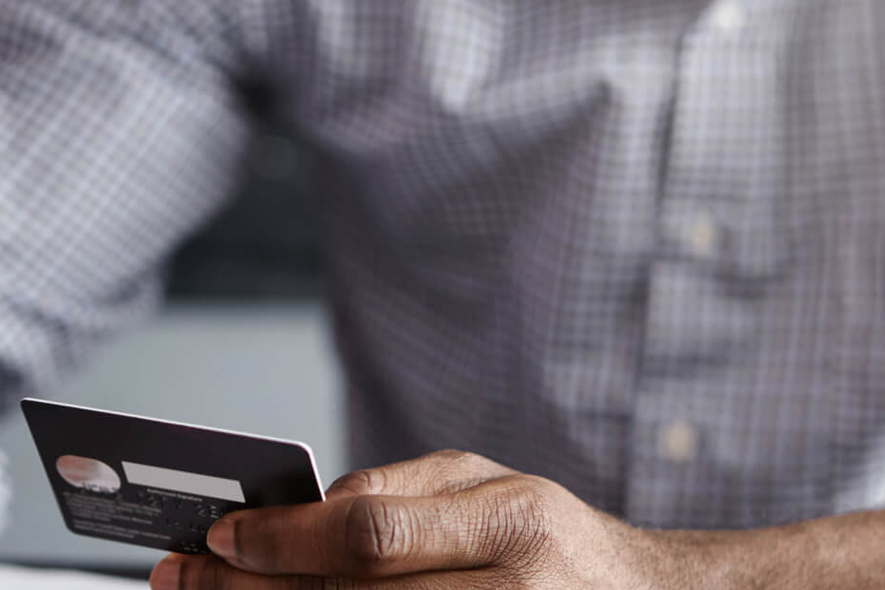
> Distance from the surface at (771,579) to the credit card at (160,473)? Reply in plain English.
The credit card at (160,473) and the surface at (771,579) sit about 20.6 cm from each other.
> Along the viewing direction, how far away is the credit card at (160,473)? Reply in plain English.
The range from the camera to the credit card at (160,473) is 68.8 cm.
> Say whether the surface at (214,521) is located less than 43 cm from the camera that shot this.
No
